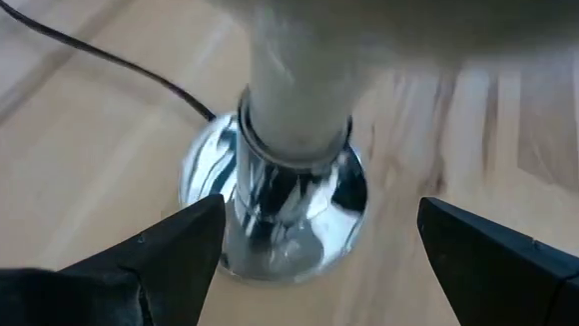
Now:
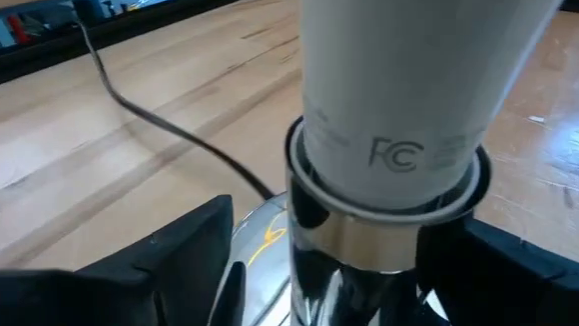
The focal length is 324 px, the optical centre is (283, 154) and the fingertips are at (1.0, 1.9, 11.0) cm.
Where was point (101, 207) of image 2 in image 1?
[11, 110]
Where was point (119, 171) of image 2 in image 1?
[16, 74]
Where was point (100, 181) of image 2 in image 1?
[1, 84]
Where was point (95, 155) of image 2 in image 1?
out of view
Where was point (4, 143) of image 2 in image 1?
out of view
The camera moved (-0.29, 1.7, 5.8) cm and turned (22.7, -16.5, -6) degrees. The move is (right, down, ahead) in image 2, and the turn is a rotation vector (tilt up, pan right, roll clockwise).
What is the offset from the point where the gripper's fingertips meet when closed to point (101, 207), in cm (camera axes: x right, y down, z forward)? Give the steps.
Match in image 1: (11, 110)
Lens distortion: small
Corrected for the turn = (11, 110) rotated by (-22.7, 16.5, 6) degrees = (139, 218)
Parallax in x = 139 - 101 = 38 px
Pixels from centre = 139 - 283 = -144 px
Depth = (focal length * move right - pixels from centre * move ahead) / parallax = (324 * (-0.29) - (-144) * 5.8) / 38 = (-93.96 - (-835.2)) / 38 = 741.24 / 38 = 19.5 cm
Right of the camera = (x - centre x) * depth / focal length = (101 - 283) * 19.5 / 324 = -11.0 cm
Down from the camera = (y - centre y) * depth / focal length = (207 - 154) * 19.5 / 324 = 3.2 cm
From the fingertips = (right, down, depth) - fingertips = (-11.0, 3.2, 19.5) - (1.0, 1.9, 11.0) = (-12.0, 1.3, 8.5) cm
Between the fingers? no
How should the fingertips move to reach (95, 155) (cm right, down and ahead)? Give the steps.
Match in image 1: out of view, so can't triangulate
Depth ~ 22.5 cm
Right of the camera = (x - centre x) * depth / focal length = (95 - 283) * 22.5 / 324 = -13.1 cm
Down from the camera = (y - centre y) * depth / focal length = (155 - 154) * 22.5 / 324 = 0.1 cm
From the fingertips = (right, down, depth) - fingertips = (-13.1, 0.1, 22.5) - (1.0, 1.9, 11.0) = (-14.1, -1.8, 11.5) cm
Between the fingers? no
